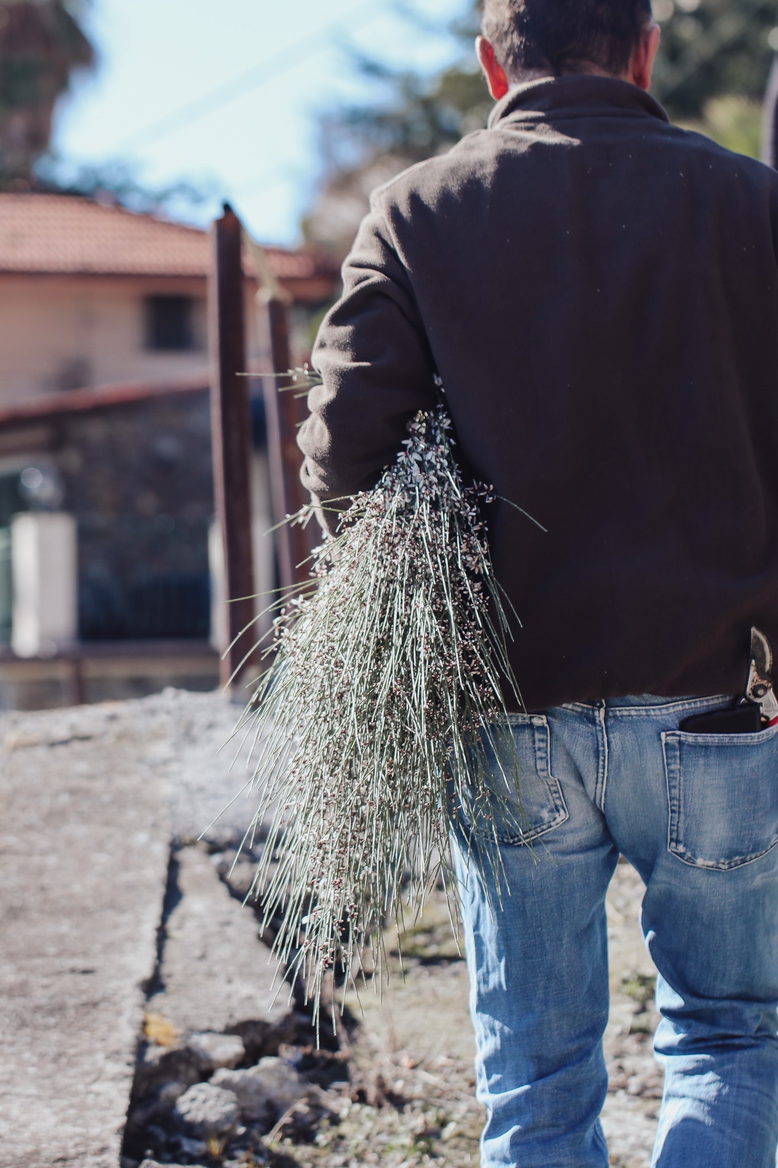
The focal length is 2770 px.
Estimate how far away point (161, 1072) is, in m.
3.54
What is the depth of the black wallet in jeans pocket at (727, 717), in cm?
299.1
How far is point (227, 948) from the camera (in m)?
3.77
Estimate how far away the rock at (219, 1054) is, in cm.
359.2
